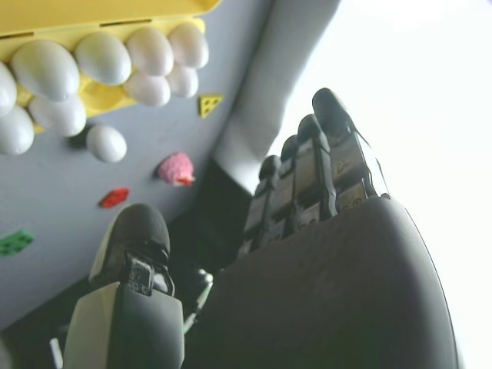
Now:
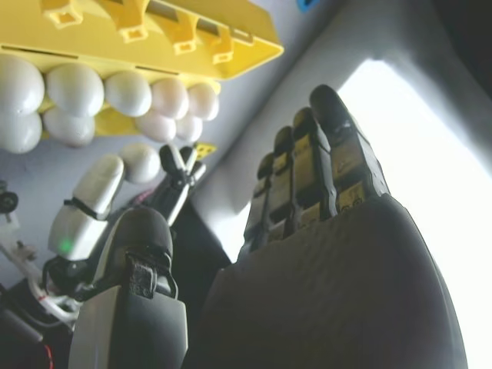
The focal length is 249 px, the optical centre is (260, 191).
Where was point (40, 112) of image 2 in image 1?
[23, 106]
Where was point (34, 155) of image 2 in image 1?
[43, 150]
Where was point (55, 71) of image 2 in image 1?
[17, 57]
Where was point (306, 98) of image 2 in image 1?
[310, 9]
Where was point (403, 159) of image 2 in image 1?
[438, 60]
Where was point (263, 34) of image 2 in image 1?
out of view
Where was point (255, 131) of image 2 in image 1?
[259, 66]
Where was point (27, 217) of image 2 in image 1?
[65, 208]
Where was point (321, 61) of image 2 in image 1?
out of view
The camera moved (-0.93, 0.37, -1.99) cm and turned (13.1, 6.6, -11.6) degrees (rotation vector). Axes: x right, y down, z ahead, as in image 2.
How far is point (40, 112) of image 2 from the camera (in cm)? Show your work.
Same point in image 1: (23, 106)
Lens distortion: too large to triangulate
Depth by eye ≈ 20.0 cm
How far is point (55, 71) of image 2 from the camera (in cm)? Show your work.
Same point in image 1: (17, 57)
Lens distortion: too large to triangulate
Depth by eye ≈ 17.7 cm
